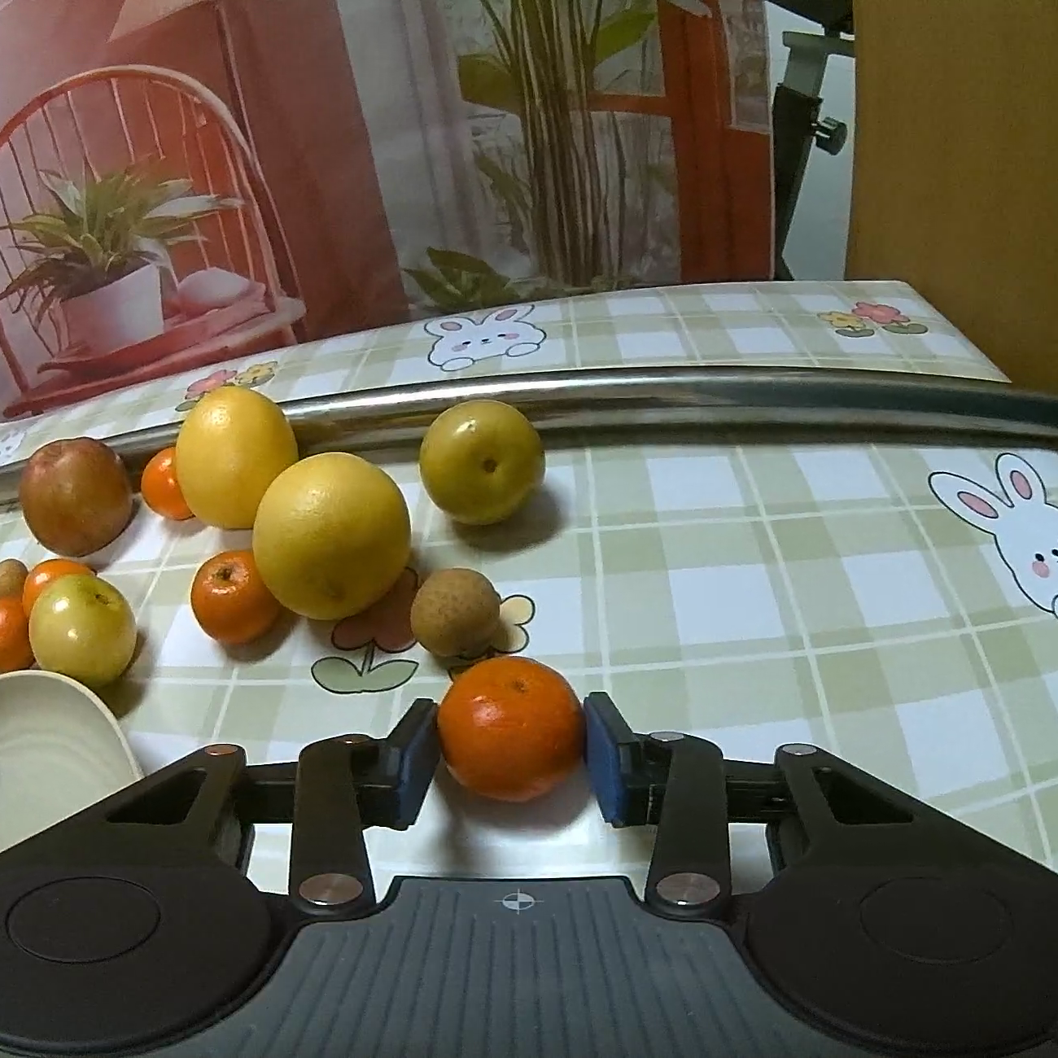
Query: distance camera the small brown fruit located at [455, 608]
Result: Around 18.6 centimetres
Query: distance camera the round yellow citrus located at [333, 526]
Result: Around 18.9 centimetres
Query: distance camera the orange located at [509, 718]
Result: Around 12.4 centimetres
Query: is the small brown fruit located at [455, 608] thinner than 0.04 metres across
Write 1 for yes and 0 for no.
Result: 1
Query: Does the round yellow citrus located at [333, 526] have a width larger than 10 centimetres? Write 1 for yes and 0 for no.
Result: 0
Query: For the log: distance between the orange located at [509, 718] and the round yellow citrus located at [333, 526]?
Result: Around 9.7 centimetres
